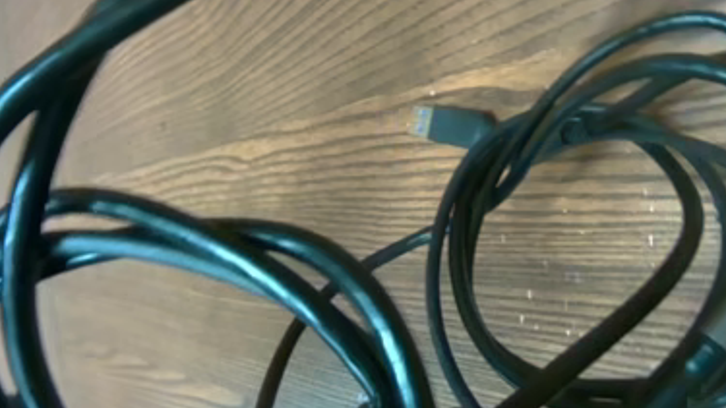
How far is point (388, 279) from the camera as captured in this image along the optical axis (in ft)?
0.947

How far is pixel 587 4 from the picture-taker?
0.633ft

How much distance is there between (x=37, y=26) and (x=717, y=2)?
2.243 ft

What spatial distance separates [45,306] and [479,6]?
770 mm

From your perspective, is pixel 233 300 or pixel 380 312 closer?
pixel 380 312

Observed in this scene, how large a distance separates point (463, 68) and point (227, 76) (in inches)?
7.34

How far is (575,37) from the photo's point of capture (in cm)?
19.8

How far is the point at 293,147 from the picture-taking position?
13.20 inches

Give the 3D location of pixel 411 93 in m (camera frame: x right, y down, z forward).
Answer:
(0.021, -0.046, 0.261)

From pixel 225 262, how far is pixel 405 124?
0.181 metres

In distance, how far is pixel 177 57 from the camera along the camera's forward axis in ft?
1.414

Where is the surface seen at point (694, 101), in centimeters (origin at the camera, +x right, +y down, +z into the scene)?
(9.5, -3.0, 17.1)

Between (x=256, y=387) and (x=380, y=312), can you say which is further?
(x=256, y=387)

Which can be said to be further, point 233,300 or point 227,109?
point 233,300

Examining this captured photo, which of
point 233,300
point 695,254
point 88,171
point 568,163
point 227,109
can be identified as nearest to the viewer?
point 695,254

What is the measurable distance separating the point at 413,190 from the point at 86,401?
62.8 cm

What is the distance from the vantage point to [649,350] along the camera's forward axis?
7.55 inches

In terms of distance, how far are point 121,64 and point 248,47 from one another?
0.654 feet

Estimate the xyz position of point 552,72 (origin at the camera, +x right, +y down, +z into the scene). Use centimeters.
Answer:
(6.4, -4.5, 20.6)

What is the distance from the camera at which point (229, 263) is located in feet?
0.312

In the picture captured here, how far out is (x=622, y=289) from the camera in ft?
0.645

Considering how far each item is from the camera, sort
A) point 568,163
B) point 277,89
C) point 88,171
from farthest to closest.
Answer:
1. point 88,171
2. point 277,89
3. point 568,163

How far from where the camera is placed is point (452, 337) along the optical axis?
26.0 centimetres
